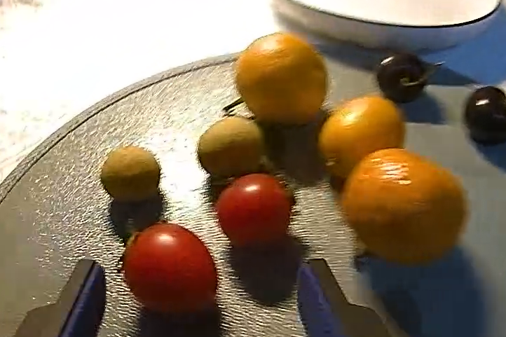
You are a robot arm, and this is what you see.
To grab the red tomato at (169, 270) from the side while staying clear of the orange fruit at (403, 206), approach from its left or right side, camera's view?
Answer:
left
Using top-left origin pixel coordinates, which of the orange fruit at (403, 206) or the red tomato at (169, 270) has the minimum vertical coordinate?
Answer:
the orange fruit
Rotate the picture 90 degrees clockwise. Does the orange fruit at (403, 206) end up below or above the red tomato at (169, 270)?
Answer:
below
